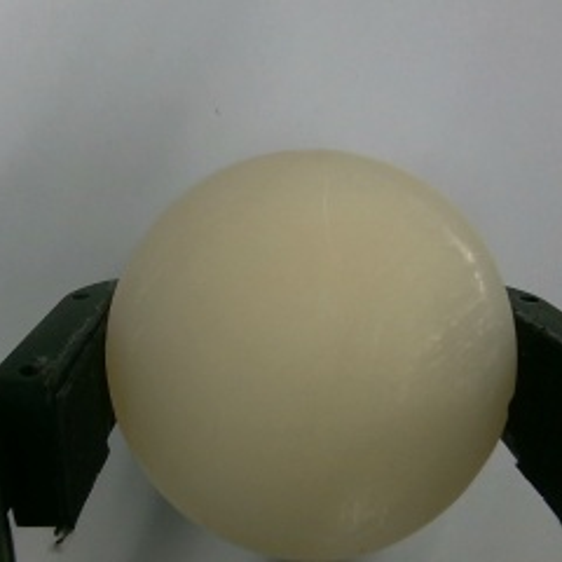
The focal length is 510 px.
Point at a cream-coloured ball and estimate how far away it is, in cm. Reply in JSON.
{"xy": [312, 329], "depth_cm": 7.1}
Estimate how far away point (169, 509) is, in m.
0.12
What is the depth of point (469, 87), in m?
0.14
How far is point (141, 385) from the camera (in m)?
0.08
